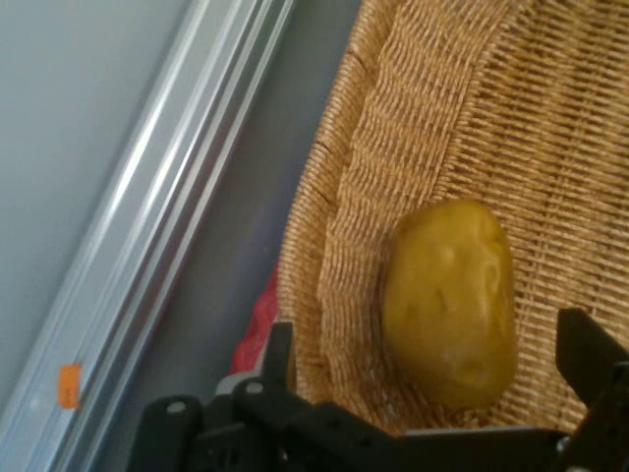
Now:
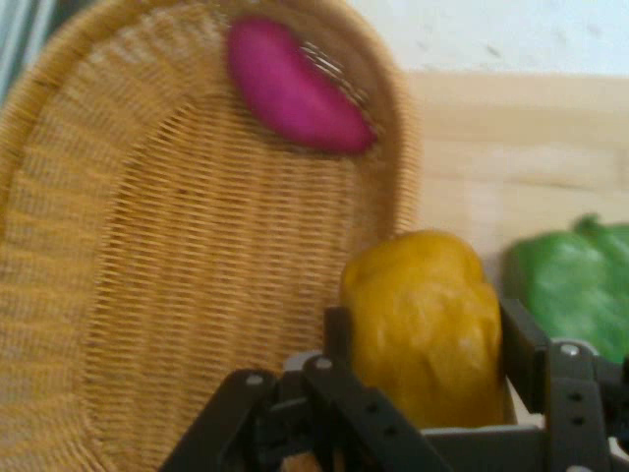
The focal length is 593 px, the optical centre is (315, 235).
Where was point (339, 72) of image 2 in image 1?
out of view
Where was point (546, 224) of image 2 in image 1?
out of view
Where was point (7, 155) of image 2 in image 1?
out of view
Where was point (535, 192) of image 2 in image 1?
out of view
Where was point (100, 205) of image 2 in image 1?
[467, 74]
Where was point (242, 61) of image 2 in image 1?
out of view
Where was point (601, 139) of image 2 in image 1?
out of view
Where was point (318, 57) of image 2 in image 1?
out of view
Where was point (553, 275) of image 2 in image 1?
out of view
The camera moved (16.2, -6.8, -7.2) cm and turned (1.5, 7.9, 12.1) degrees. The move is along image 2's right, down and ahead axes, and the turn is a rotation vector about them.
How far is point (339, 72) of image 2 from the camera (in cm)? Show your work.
Match in image 1: out of view, so can't triangulate
Depth: about 35.7 cm
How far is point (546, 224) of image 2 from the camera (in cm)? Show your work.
Match in image 1: out of view, so can't triangulate
Depth: about 33.8 cm
